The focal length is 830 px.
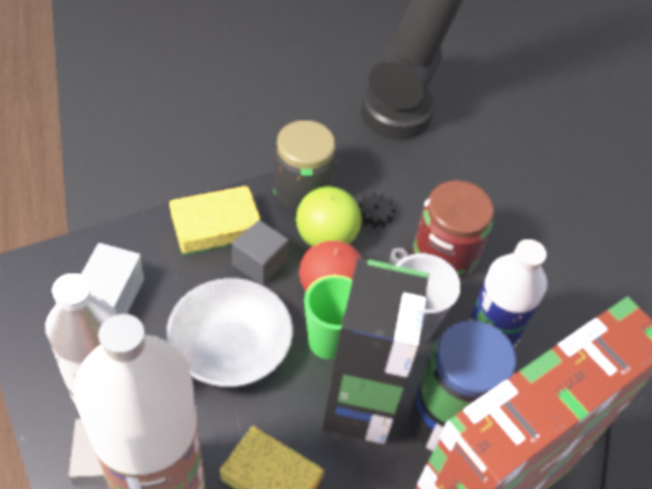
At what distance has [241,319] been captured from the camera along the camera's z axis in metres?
0.96

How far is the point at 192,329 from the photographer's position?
938 millimetres

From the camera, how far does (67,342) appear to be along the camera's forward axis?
0.76 m

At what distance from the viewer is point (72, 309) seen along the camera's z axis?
2.421ft

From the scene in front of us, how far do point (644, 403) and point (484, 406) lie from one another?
1.306 feet

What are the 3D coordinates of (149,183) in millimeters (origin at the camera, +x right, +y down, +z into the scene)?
(-224, -77, 1069)

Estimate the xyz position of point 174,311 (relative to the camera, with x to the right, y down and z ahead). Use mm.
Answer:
(-167, 74, 921)

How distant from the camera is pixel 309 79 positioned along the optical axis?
120.6 centimetres

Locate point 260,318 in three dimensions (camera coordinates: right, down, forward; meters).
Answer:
(-0.075, 0.084, 0.954)

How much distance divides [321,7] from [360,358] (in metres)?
0.73

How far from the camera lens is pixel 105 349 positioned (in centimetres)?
58.3

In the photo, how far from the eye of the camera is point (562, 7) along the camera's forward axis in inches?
53.45

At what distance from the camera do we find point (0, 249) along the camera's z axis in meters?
2.11

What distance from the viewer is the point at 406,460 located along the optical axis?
87.4 centimetres
